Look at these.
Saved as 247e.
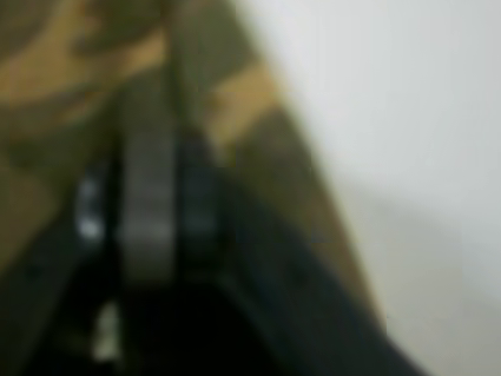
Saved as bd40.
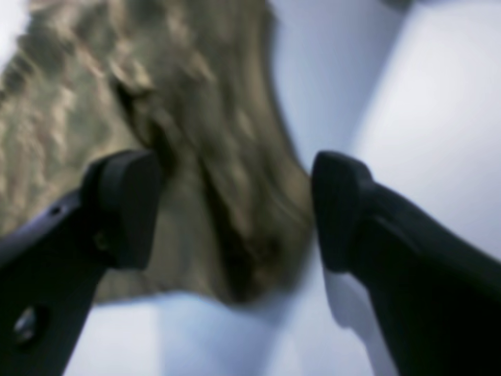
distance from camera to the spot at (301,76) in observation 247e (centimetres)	13
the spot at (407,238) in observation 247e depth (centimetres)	12
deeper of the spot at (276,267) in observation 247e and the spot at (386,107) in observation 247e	spot at (386,107) in observation 247e
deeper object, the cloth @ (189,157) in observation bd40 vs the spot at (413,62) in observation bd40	cloth @ (189,157) in observation bd40
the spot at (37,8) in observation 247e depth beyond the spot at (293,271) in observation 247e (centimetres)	7
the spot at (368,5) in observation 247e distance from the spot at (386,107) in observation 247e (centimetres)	2
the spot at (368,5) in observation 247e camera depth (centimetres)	12
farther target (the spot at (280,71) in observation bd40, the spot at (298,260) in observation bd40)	spot at (280,71) in observation bd40
